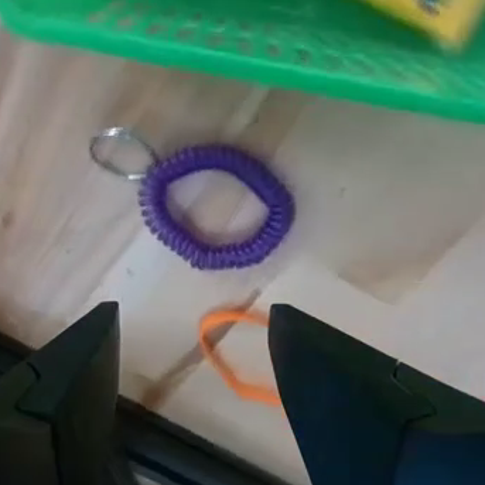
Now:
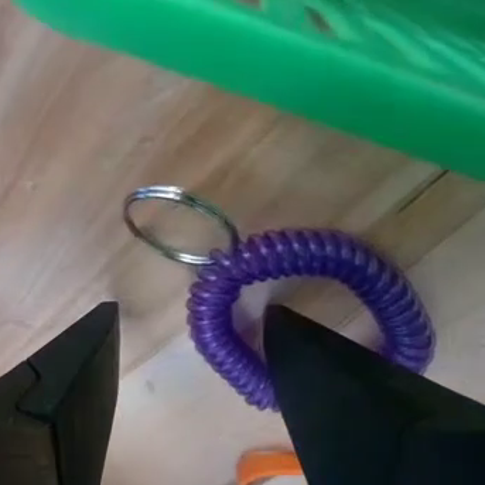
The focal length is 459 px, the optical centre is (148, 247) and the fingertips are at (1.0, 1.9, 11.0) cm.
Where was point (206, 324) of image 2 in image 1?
[152, 216]
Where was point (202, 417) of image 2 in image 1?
[169, 291]
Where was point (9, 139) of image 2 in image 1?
[22, 115]
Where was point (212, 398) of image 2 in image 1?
[172, 274]
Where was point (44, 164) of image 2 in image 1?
[43, 129]
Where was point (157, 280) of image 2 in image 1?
[119, 195]
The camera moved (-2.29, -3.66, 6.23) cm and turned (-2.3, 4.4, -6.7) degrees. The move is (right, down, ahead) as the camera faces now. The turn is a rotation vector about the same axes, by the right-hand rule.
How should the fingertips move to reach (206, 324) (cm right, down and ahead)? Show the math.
In image 1: (152, 216)
Lens distortion: small
With the camera's turn undone = (152, 216) rotated by (2.3, -4.4, 6.7) degrees = (121, 196)
Shift in y = 196 - 324 = -128 px
Pixels from centre = 196 - 247 = -51 px
Depth = (focal length * move down - pixels from centre * move ahead) / shift = (459 * (-3.66) - (-51) * 6.23) / (-128) = (-1679.94 - (-317.73)) / (-128) = -1362.21 / (-128) = 10.6 cm
Right of the camera = (x - centre x) * depth / focal length = (206 - 148) * 10.6 / 459 = 1.3 cm
Down from the camera = (y - centre y) * depth / focal length = (324 - 247) * 10.6 / 459 = 1.8 cm
From the fingertips = (right, down, depth) - fingertips = (1.3, 1.8, 10.6) - (1.0, 1.9, 11.0) = (0.3, -0.1, -0.4) cm
If I closed now, would that point be between the fingertips? yes
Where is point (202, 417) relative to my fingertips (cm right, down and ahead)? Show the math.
In image 1: (169, 291)
Lens distortion: small
With the camera's turn undone = (169, 291) rotated by (2.3, -4.4, 6.7) degrees = (130, 273)
Shift in y = 273 - 417 = -144 px
Pixels from centre = 273 - 247 = 26 px
Depth = (focal length * move down - pixels from centre * move ahead) / shift = (459 * (-3.66) - 26 * 6.23) / (-144) = (-1679.94 - 161.98) / (-144) = -1841.92 / (-144) = 12.8 cm
Right of the camera = (x - centre x) * depth / focal length = (202 - 148) * 12.8 / 459 = 1.5 cm
Down from the camera = (y - centre y) * depth / focal length = (417 - 247) * 12.8 / 459 = 4.7 cm
From the fingertips = (right, down, depth) - fingertips = (1.5, 4.7, 12.8) - (1.0, 1.9, 11.0) = (0.5, 2.8, 1.8) cm
If I closed now, would that point be between the fingertips? no
